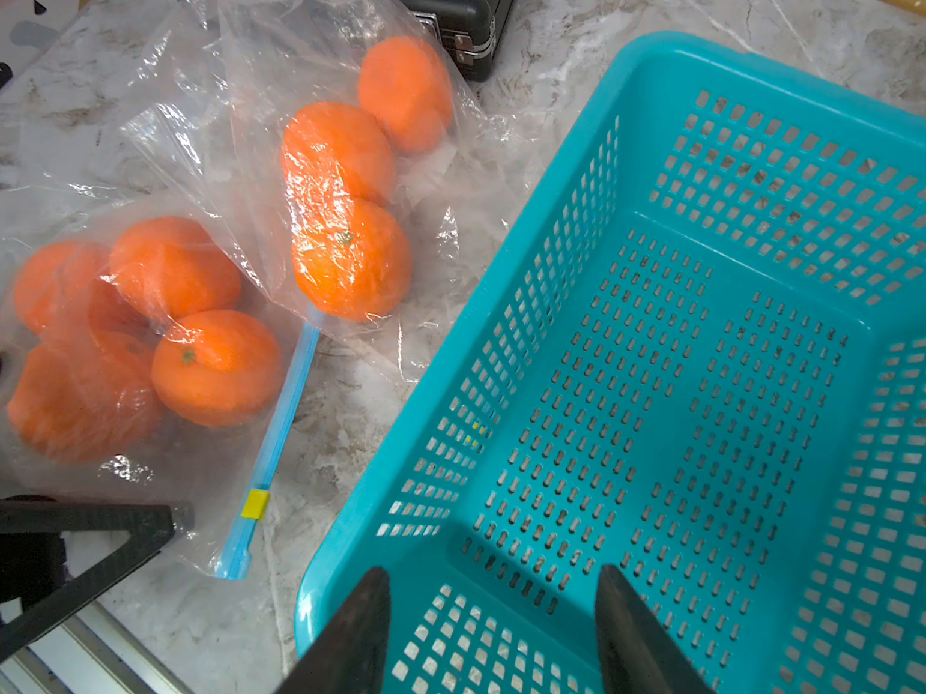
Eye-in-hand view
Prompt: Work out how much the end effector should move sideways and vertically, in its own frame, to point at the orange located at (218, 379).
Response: left: 17.2 cm; down: 3.6 cm

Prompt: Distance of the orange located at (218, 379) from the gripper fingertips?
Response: 23.5 cm

